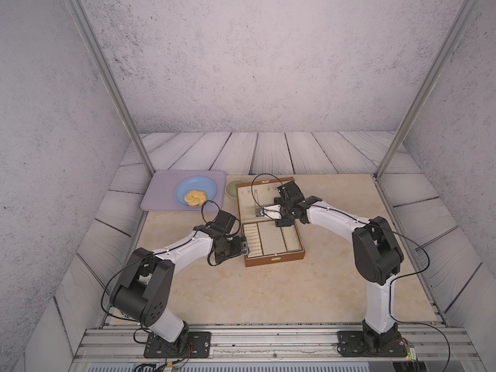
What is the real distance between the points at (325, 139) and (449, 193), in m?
0.511
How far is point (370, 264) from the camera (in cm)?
51.9
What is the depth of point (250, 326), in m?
0.812
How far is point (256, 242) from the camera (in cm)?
92.5
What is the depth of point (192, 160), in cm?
119.3
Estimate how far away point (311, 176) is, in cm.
124.8
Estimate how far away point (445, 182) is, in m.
0.847
